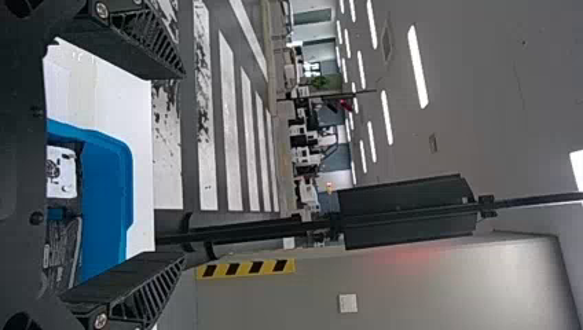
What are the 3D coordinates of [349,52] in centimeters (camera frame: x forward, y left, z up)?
(816.1, -147.2, 303.6)

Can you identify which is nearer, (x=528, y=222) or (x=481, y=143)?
(x=528, y=222)

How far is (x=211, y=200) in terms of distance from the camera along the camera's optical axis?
2836 millimetres

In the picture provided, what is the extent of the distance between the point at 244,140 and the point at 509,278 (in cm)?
331.0

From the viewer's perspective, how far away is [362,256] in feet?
7.296

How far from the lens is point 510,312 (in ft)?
6.750

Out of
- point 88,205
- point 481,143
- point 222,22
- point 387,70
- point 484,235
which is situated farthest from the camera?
point 387,70

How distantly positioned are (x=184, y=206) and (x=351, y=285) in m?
1.393

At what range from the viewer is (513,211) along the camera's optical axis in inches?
102.12

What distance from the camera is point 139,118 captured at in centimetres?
61.1

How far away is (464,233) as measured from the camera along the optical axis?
161.5 cm

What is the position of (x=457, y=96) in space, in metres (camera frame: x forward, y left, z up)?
(3.411, -1.850, 0.767)

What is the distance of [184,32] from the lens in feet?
8.635

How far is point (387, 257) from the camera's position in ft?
7.217

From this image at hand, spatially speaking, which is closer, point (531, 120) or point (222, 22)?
point (531, 120)

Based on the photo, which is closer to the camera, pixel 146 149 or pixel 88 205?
pixel 88 205

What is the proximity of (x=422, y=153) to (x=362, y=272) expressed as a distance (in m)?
3.216

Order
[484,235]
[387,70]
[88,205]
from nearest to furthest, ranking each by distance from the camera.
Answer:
[88,205]
[484,235]
[387,70]

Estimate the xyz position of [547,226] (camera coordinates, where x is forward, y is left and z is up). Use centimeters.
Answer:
(219.5, -186.7, -46.5)

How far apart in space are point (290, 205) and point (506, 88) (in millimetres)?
5492

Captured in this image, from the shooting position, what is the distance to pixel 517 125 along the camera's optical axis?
240.5 cm

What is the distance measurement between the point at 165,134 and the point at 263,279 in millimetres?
1306

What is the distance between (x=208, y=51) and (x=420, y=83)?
306.6 centimetres
